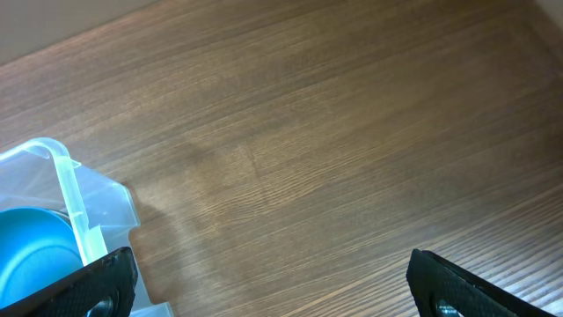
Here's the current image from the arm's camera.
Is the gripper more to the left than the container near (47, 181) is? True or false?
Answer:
False
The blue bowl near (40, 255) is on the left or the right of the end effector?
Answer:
Left
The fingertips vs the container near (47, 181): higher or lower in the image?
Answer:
Lower
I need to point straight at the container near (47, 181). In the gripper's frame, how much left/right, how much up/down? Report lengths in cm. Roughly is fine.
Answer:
Left: 26 cm / down: 8 cm
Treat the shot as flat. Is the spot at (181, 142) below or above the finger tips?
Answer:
Above
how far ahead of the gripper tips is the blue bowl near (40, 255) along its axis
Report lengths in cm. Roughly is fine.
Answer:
Approx. 19 cm
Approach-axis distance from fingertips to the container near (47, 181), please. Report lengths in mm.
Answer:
Approx. 198 mm
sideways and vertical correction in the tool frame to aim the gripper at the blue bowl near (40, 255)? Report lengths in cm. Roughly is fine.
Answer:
Left: 29 cm / down: 18 cm
